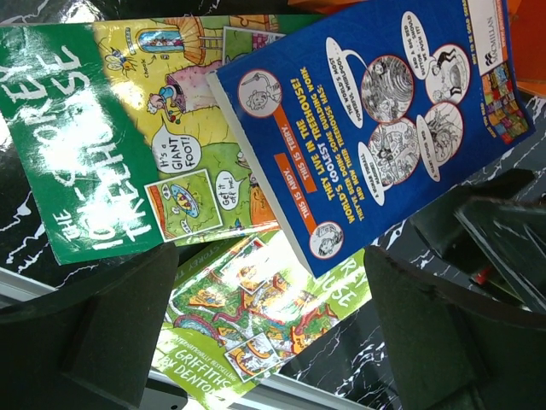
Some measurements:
lateral correction for the blue book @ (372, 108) = right
jaw tips to the blue book forward along the tool axis (millimeters) = 87
